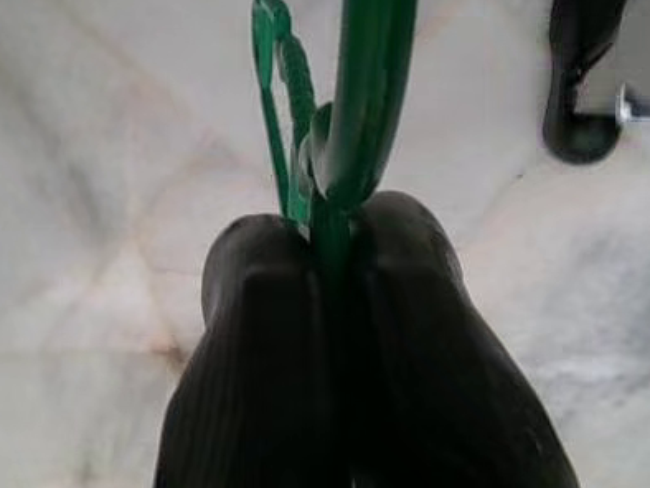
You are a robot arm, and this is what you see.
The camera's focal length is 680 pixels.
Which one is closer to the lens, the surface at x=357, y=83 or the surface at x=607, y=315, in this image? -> The surface at x=357, y=83
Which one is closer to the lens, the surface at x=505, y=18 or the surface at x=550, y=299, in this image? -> The surface at x=505, y=18
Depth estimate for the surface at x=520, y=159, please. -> 608 millimetres
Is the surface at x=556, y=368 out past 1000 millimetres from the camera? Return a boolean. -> False
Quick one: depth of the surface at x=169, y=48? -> 618 millimetres
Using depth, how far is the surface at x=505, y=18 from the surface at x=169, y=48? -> 307 millimetres
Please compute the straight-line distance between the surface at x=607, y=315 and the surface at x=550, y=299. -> 54 millimetres
